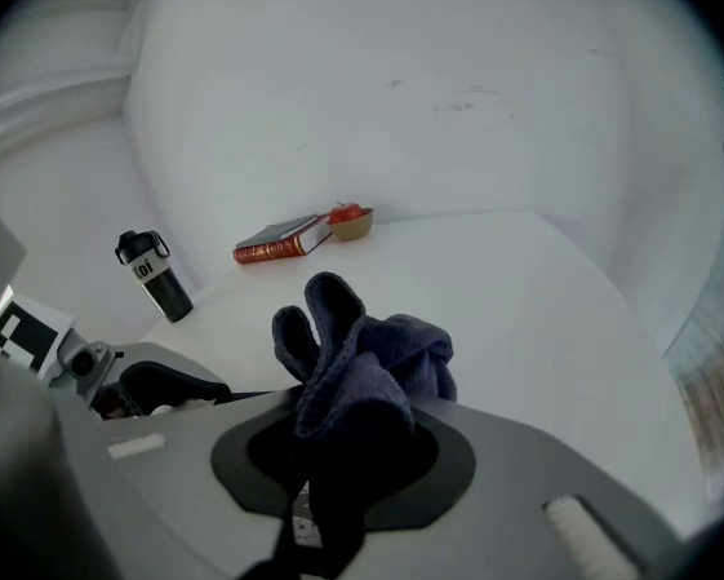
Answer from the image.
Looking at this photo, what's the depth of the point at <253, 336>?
The point at <253, 336> appears at a camera distance of 22.9 centimeters.
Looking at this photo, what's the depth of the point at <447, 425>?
The point at <447, 425> appears at a camera distance of 6.5 centimeters.
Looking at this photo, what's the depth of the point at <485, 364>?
The point at <485, 364> appears at a camera distance of 13.3 centimeters.
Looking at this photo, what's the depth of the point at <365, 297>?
The point at <365, 297> appears at a camera distance of 24.3 centimeters.
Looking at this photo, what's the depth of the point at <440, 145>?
The point at <440, 145> appears at a camera distance of 36.0 centimeters.
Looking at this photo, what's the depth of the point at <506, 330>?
The point at <506, 330> appears at a camera distance of 15.1 centimeters.
